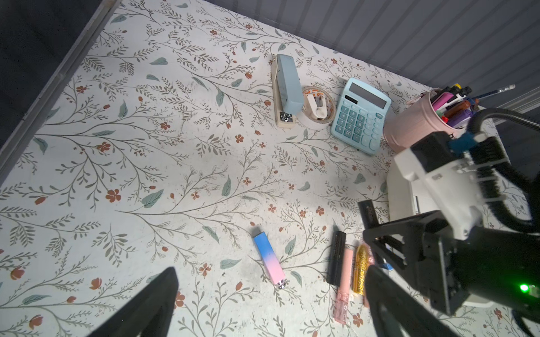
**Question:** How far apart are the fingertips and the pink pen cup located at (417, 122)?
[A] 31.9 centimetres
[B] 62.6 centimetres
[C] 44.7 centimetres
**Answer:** [C] 44.7 centimetres

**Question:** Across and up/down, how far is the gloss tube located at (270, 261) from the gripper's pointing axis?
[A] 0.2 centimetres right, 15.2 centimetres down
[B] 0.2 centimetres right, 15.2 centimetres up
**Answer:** [A] 0.2 centimetres right, 15.2 centimetres down

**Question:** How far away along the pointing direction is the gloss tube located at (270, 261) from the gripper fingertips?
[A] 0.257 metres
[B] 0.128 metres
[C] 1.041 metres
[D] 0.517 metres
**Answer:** [B] 0.128 metres

